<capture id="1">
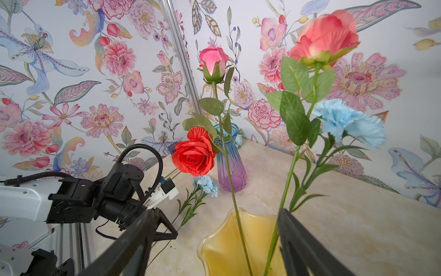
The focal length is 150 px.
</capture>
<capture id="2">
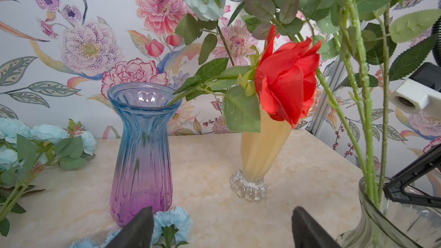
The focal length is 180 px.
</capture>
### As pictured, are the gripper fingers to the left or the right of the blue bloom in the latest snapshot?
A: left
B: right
B

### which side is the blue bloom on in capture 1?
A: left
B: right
B

